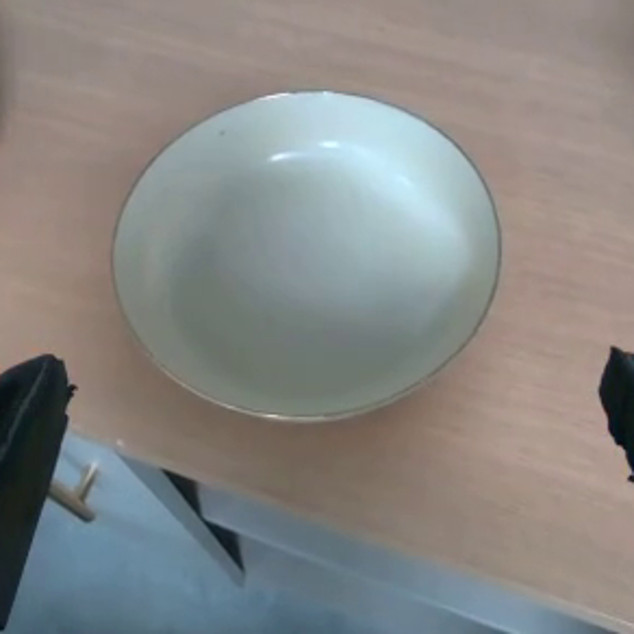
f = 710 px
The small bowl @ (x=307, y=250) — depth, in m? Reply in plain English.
The distance from the camera to the small bowl @ (x=307, y=250) is 0.298m.
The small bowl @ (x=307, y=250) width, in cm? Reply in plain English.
The span of the small bowl @ (x=307, y=250) from edge to edge is 14.8cm.
